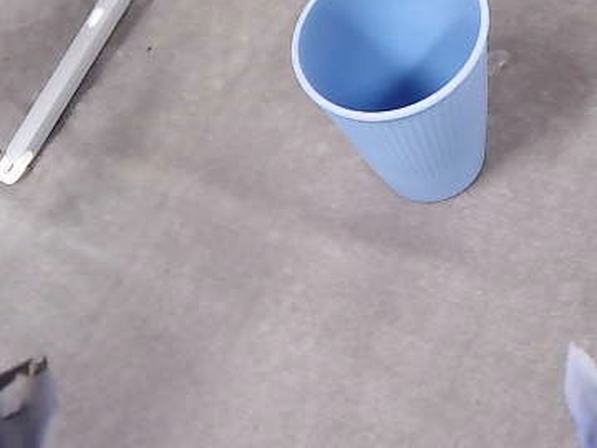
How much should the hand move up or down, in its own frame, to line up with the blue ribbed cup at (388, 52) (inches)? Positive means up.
0.9

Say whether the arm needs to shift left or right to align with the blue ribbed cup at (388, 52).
right

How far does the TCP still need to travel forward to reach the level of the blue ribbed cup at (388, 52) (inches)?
9.9

